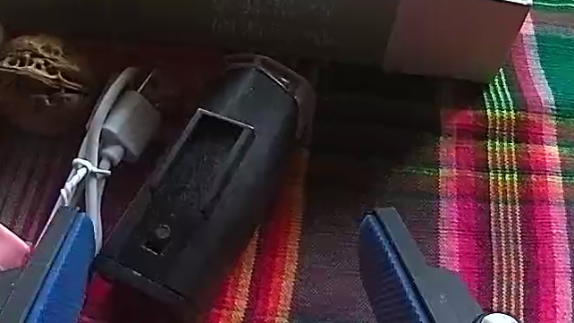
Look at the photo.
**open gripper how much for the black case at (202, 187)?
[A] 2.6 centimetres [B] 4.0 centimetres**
[A] 2.6 centimetres

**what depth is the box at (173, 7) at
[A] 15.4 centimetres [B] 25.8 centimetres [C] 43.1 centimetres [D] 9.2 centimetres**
[A] 15.4 centimetres

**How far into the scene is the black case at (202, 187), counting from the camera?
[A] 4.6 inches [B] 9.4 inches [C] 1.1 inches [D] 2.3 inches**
[A] 4.6 inches

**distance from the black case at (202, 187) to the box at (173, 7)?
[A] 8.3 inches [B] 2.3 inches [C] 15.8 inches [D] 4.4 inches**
[B] 2.3 inches

